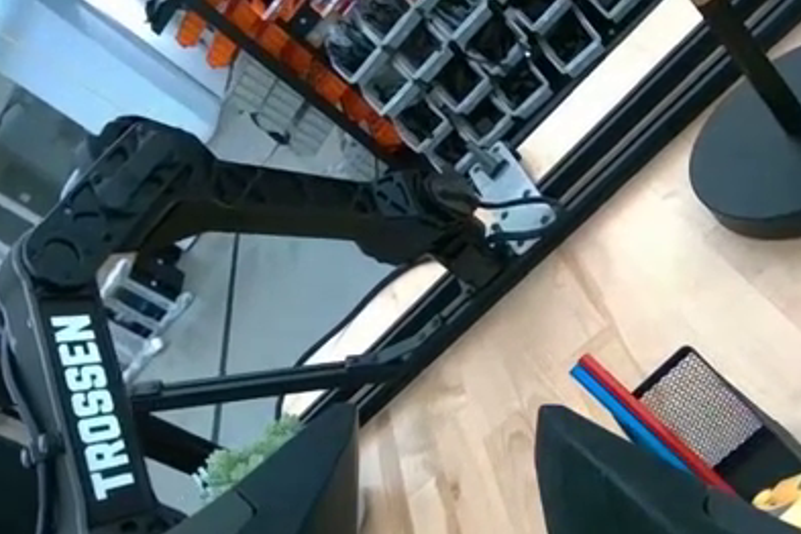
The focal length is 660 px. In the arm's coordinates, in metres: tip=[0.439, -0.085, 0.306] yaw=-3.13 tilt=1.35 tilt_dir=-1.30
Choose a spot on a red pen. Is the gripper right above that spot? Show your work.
Red pen: at (647, 416)
Spot straight below the gripper: below the image
Error right in the image ≈ -0.045 m
Error up in the image ≈ 0.153 m
Image right, in the arm's axes = (cos(yaw), sin(yaw)) = (cos(-3.13), sin(-3.13)) = (-1.000, -0.012)
Image up, in the arm's axes = (-sin(yaw), cos(yaw)) = (0.012, -1.000)
Move = error right × image right + error up × image up = -0.045 × (-1.000, -0.012) + 0.153 × (0.012, -1.000) = (0.047, -0.152) m
Goal = tip + move = (0.439, -0.085) + (0.047, -0.152) = (0.486, -0.237) m
Length of the move = √(0.047² + (-0.152)²) = 0.159 m
Lined up (within 0.02 m)? 0.159 ≥ 0.02, so no
